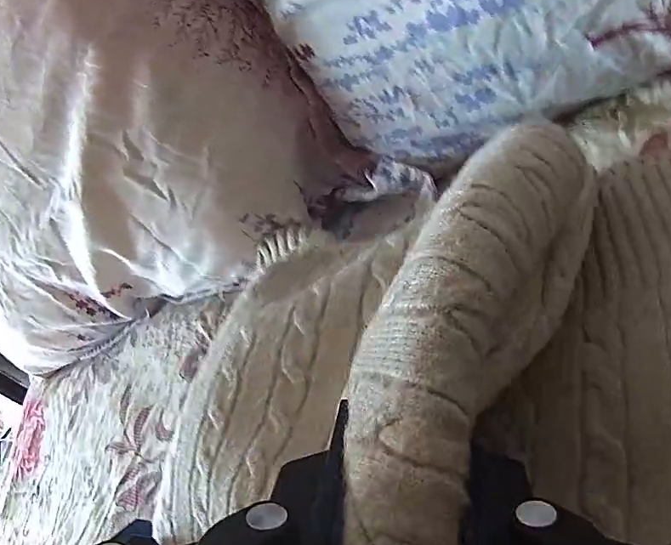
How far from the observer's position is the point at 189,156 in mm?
258

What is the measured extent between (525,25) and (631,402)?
0.142m

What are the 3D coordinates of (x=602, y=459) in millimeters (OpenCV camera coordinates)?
(68, 49, 118)

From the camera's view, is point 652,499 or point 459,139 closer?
point 652,499

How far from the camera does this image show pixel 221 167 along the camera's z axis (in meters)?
0.261

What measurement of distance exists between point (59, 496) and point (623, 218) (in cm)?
47.9

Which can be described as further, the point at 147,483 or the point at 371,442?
the point at 147,483

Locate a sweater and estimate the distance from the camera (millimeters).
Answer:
(437, 343), 101 millimeters

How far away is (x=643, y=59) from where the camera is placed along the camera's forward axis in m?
0.175

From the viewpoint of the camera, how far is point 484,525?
7.8 cm

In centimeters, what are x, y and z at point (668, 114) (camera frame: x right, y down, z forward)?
(13.8, -6.8, 18.2)

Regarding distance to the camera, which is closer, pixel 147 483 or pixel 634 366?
pixel 634 366

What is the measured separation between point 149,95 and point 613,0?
21.1 cm

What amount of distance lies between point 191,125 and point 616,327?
210 millimetres

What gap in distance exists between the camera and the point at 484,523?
7.8 centimetres

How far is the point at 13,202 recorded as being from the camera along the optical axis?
0.997 ft

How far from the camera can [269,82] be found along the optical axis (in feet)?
0.837

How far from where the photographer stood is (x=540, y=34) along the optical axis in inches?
6.99
